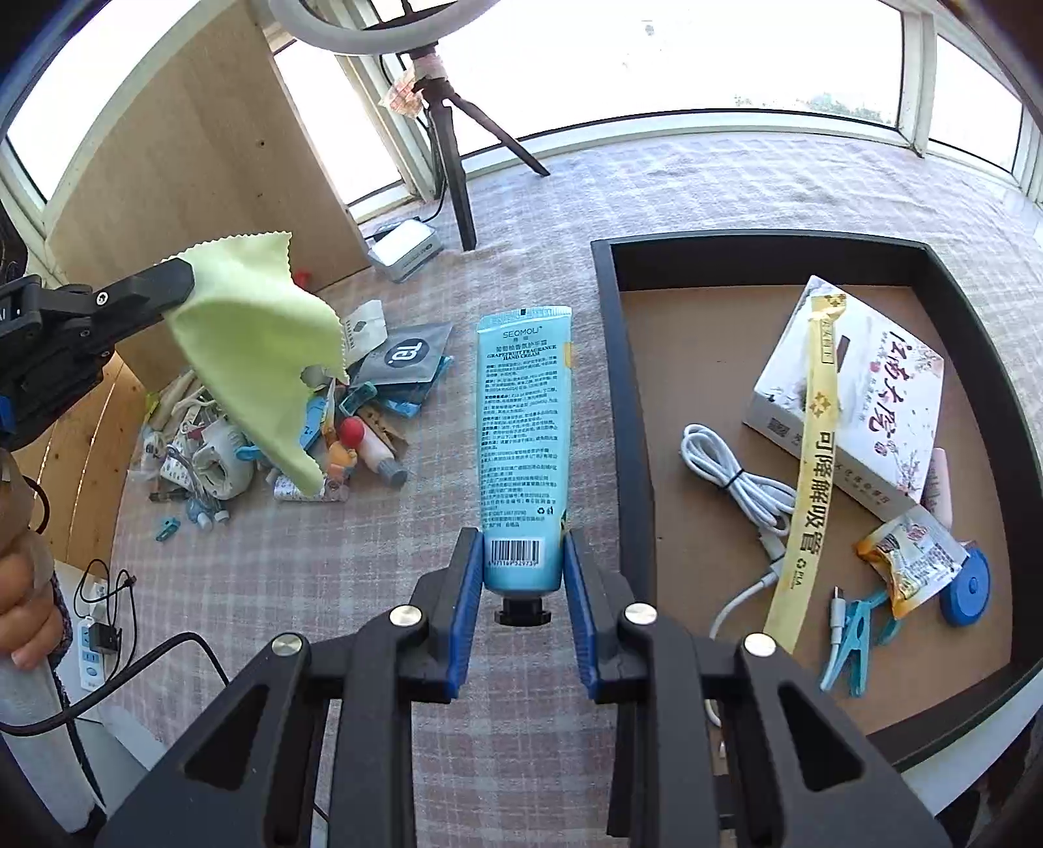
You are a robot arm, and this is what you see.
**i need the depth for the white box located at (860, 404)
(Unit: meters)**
0.163 m

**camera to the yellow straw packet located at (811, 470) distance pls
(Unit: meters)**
0.158 m

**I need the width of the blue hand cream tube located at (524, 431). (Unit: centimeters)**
2.8 cm

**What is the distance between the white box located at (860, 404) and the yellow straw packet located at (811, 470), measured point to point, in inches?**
2.3 in

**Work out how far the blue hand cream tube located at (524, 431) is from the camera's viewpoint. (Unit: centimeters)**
12.2 cm

